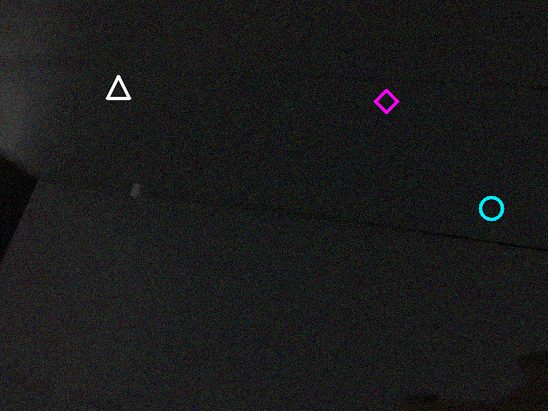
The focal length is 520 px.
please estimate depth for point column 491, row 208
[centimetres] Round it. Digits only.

75

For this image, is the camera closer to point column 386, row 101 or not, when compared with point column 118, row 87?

Yep.

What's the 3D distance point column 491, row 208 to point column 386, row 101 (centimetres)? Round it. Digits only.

28

